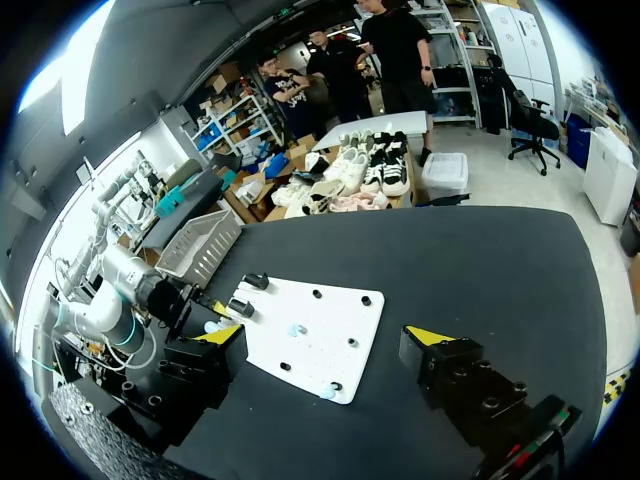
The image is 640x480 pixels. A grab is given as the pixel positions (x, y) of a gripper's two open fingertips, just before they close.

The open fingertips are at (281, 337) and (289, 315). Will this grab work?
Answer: No

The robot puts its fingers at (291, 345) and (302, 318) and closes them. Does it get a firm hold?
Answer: Yes

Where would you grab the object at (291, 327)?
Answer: [[294, 343], [301, 320]]

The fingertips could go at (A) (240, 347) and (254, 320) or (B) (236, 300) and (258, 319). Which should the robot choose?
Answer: B

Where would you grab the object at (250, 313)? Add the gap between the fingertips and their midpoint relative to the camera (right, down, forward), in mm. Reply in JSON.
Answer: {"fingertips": [[240, 321], [249, 299]], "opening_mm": 46, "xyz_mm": [-145, 109, 356]}

